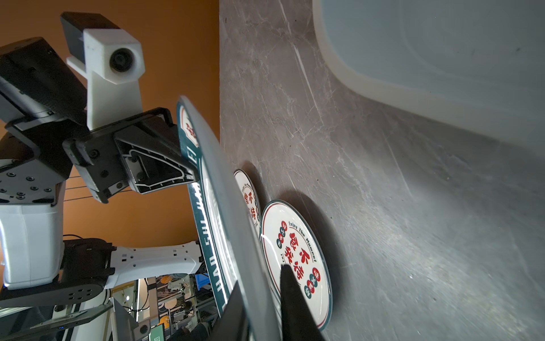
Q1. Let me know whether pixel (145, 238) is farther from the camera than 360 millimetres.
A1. yep

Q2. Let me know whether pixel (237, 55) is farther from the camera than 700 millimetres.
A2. nope

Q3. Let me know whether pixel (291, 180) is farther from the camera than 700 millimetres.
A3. nope

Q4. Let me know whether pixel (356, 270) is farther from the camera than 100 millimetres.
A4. yep

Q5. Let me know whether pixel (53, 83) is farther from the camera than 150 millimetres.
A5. yep

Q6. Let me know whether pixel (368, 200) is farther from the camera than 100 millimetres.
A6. yep

